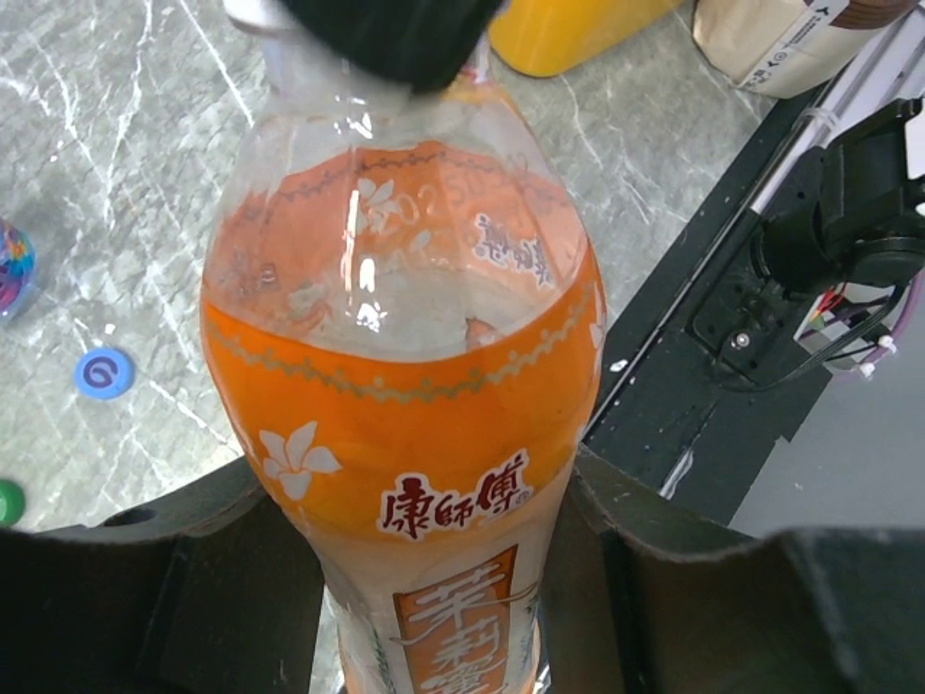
- how far to the blue cap at 104,375 from the fingertips
Round it.
- The gap from the gripper tips to the blue cap at 104,375 is around 29 centimeters.
- What distance is the bottle at 406,314 from the robot's fingertips? Round it.
- The distance from the fingertips to the bottle at 406,314 is 9 centimeters.
